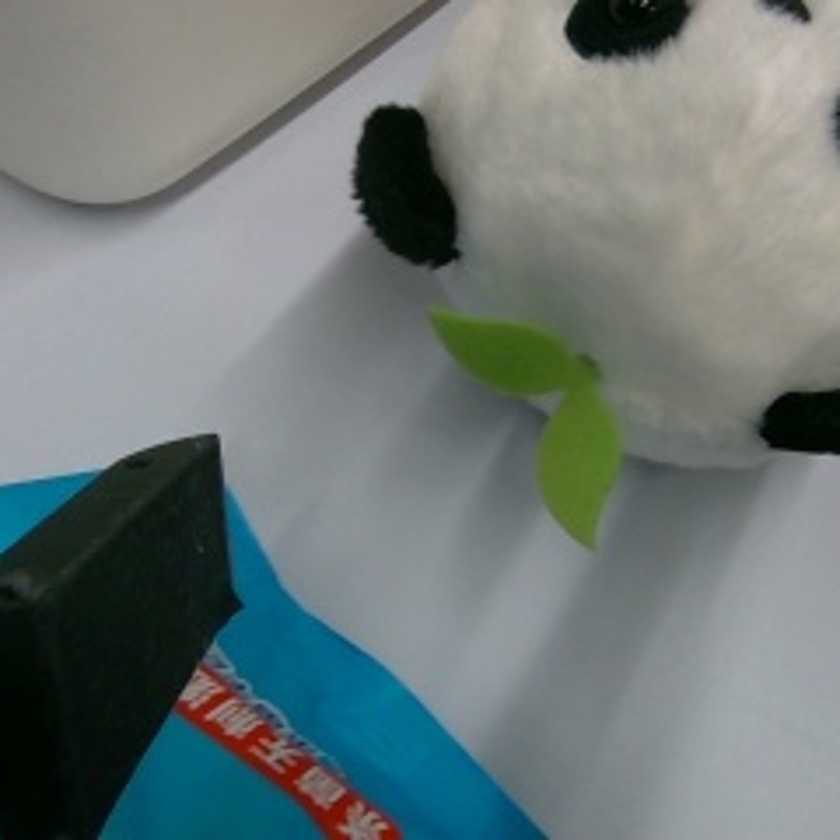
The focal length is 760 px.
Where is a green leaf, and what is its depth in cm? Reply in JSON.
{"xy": [575, 446], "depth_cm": 15.1}
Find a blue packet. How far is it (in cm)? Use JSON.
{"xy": [302, 750], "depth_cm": 11.9}
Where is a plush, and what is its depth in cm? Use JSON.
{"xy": [715, 190], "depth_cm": 12.9}
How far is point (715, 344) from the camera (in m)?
0.139
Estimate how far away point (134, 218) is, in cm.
23.0
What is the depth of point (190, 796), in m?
0.107
